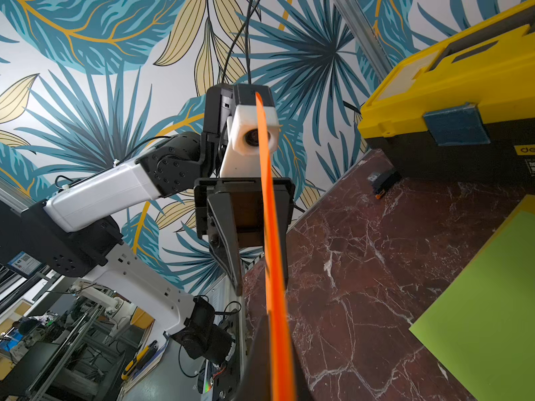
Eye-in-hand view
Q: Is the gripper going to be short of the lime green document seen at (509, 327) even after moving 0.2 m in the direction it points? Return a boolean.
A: False
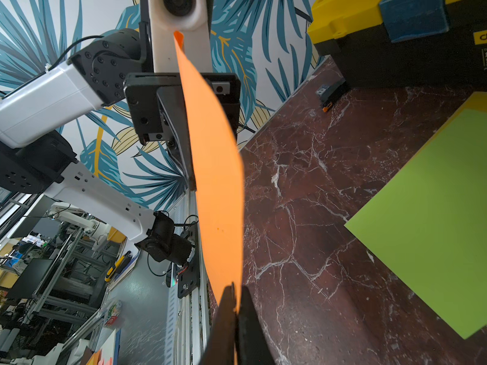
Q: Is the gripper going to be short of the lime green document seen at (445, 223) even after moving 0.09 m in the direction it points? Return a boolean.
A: True
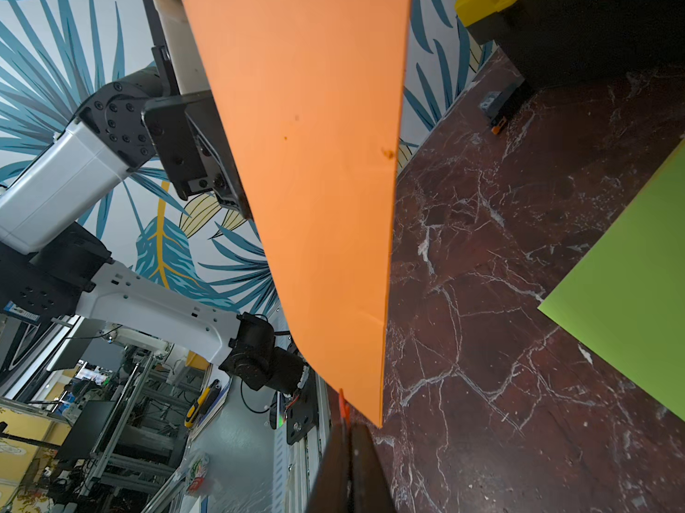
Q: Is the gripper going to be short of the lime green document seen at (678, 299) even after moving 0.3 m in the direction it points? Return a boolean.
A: False
